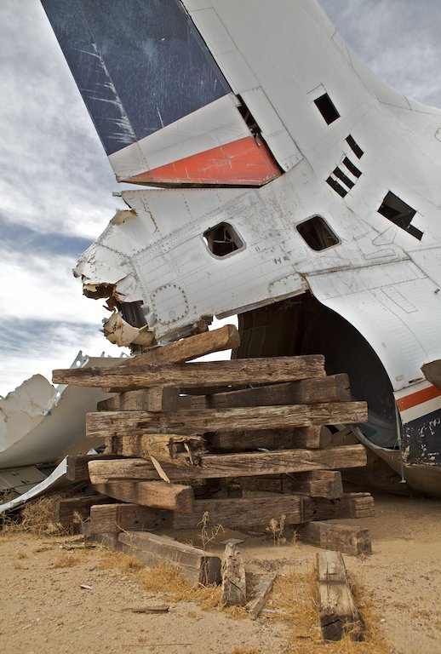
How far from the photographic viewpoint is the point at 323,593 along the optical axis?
4.09m

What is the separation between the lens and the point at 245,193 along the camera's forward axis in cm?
916

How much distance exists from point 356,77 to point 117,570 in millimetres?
9504

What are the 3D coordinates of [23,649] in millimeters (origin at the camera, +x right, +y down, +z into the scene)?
(-1294, 2116, 3658)

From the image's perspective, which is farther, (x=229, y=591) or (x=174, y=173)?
(x=174, y=173)

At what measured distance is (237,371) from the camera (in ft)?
21.0

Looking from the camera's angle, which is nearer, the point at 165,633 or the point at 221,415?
the point at 165,633

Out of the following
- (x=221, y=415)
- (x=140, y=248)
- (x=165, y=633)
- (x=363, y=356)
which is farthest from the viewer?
(x=363, y=356)

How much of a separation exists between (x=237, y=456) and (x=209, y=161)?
5.30m

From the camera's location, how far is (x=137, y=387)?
6.66 meters

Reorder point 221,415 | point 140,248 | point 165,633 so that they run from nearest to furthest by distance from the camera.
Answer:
point 165,633
point 221,415
point 140,248

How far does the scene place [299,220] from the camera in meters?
9.26

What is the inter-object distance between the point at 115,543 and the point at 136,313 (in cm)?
393

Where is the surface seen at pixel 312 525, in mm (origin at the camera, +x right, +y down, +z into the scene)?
(1038, 2254, 6316)

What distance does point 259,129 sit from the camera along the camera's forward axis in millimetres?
9500

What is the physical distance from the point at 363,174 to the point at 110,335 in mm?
5288

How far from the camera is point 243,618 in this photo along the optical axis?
404 cm

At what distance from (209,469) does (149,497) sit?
71cm

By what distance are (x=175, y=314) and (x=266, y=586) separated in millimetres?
4808

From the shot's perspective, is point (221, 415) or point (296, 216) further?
point (296, 216)

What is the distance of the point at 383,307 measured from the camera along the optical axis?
27.8ft

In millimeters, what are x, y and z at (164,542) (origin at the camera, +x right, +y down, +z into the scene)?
(-542, 2097, 5414)

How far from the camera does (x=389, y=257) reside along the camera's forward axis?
927 cm
